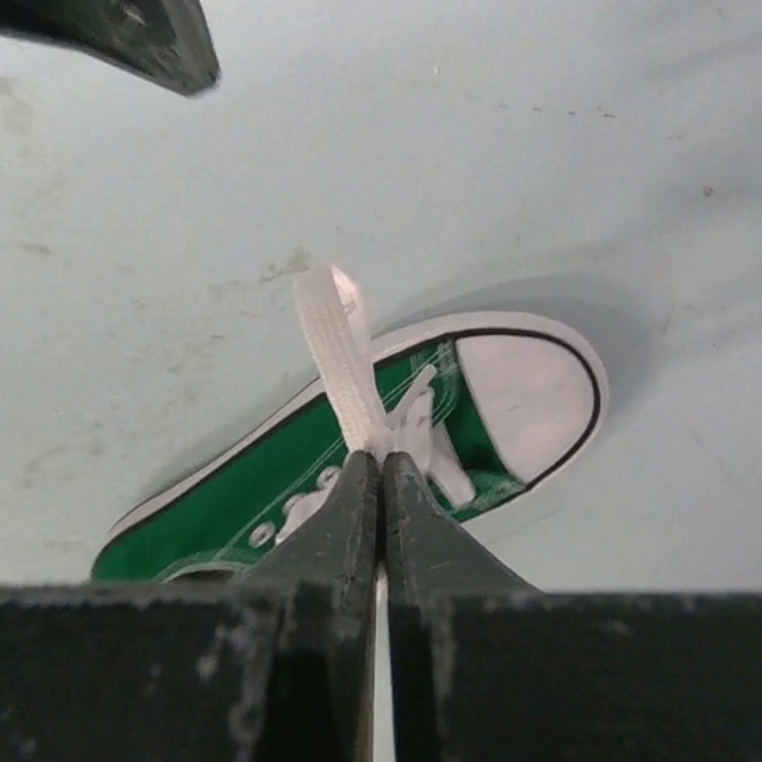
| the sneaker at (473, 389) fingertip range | 5.7 in |
